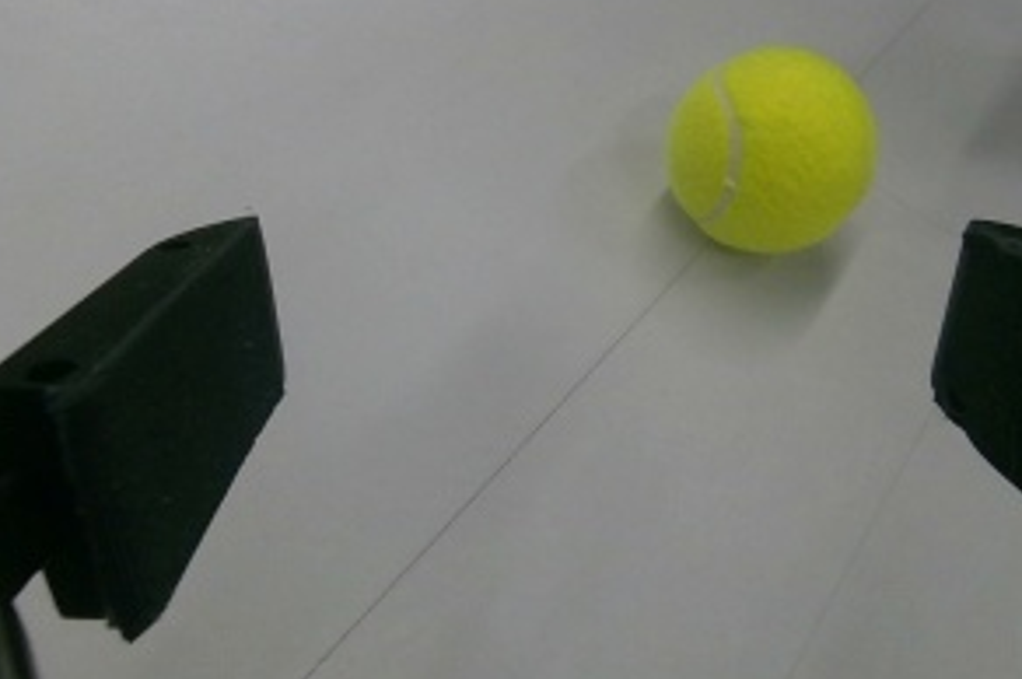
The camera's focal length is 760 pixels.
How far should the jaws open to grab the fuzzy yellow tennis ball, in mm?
Looks like 61mm.
